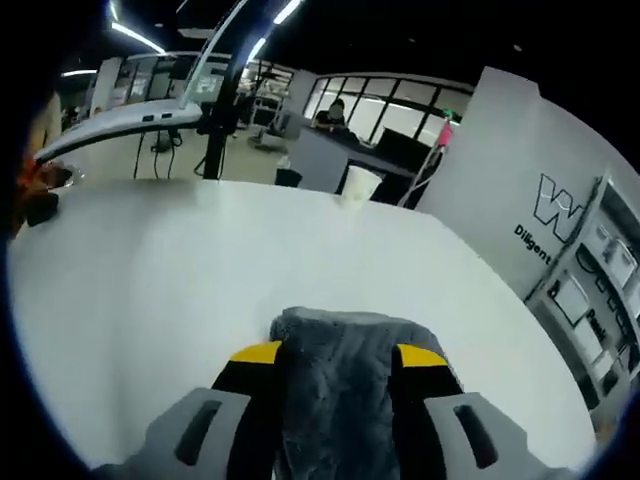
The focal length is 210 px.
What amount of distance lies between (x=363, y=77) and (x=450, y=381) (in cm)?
549.9

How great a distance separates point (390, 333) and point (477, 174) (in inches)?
95.19

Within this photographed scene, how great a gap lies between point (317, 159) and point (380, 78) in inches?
126.56

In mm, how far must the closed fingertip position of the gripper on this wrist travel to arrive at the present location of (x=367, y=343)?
34

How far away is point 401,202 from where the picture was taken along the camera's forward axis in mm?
2361

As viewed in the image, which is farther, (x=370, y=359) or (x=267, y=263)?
(x=267, y=263)

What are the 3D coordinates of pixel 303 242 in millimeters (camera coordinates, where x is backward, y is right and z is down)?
(-282, -37, -9)

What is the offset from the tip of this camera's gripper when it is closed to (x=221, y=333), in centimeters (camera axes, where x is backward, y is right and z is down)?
(-1.2, -9.7, 1.0)

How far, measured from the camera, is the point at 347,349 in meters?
0.14

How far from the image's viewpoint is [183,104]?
15.2 centimetres

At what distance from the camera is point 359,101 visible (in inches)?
154.56

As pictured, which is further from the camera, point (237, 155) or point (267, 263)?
point (237, 155)

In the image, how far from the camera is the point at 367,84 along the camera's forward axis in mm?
3669

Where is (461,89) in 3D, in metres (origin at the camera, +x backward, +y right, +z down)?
(-2.093, 2.008, -2.472)

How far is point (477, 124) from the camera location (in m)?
1.64

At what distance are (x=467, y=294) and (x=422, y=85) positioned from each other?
3.99m

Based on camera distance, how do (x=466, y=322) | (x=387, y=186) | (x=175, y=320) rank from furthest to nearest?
1. (x=387, y=186)
2. (x=466, y=322)
3. (x=175, y=320)

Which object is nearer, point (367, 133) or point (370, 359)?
point (370, 359)

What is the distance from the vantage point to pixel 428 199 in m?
2.29

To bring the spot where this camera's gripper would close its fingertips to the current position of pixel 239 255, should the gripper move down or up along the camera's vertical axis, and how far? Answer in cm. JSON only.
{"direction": "up", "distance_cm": 4.8}

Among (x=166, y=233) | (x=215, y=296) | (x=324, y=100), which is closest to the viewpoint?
(x=215, y=296)

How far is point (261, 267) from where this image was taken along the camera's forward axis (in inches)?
8.49

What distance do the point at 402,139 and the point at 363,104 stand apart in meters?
1.64

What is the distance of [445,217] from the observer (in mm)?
2167

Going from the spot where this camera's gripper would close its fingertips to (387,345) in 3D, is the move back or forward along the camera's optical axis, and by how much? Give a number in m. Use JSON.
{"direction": "forward", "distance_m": 0.028}

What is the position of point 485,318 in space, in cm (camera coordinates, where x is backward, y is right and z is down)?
(-29.7, 28.1, 12.7)

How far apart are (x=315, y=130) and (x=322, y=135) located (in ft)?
0.78
